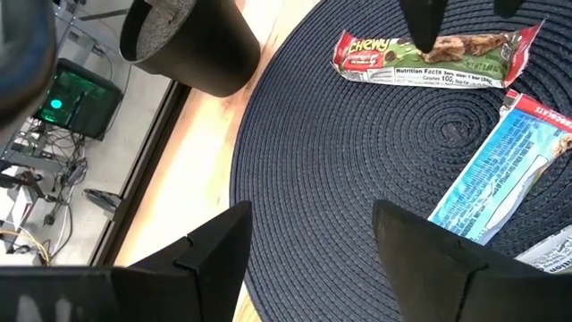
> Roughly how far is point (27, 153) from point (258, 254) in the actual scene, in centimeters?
290.6 cm
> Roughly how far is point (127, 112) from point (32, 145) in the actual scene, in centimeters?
83.6 cm
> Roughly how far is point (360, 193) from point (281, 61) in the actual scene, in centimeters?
16.1 cm
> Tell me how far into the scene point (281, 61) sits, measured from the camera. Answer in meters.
0.291 m
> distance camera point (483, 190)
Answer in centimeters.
15.0 cm
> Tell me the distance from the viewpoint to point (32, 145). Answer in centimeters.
230.4 cm
